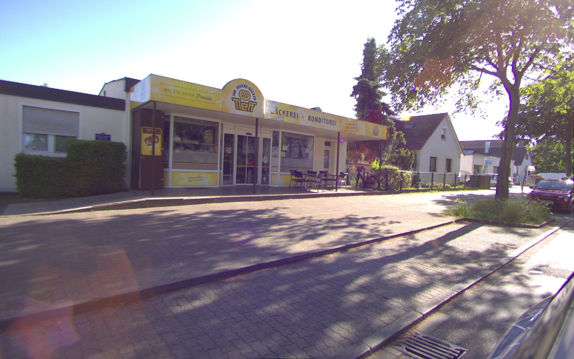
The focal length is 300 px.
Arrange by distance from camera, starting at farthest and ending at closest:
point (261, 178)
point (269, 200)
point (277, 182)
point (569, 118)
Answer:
point (569, 118) > point (261, 178) > point (277, 182) > point (269, 200)

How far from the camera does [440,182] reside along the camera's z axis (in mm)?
22957

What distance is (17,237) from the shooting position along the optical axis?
4649 mm

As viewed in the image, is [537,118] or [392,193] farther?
[537,118]

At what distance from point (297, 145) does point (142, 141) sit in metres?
9.15

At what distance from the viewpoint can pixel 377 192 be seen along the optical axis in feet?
49.2

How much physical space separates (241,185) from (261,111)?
123 inches

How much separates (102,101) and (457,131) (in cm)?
2887

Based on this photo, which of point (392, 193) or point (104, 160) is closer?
point (104, 160)

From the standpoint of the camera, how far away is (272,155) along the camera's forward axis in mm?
13612

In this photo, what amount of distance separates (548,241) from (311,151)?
34.3 ft

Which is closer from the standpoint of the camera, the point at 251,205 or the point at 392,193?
the point at 251,205

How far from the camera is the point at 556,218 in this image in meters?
10.5

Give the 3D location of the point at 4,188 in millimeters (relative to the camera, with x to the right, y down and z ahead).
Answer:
(-7869, 330, 8371)

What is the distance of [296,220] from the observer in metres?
7.19

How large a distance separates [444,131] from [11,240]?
95.4ft

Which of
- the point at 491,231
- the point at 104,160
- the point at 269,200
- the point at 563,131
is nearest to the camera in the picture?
the point at 491,231

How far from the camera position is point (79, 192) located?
8373mm

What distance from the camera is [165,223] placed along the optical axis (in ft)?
19.9

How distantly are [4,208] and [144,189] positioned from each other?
10.9 ft

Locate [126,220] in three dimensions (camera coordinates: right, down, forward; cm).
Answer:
(-325, 89, 616)

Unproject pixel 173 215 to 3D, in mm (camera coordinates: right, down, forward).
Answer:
(-2528, 866, 6850)

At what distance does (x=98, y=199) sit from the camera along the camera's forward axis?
25.3 ft
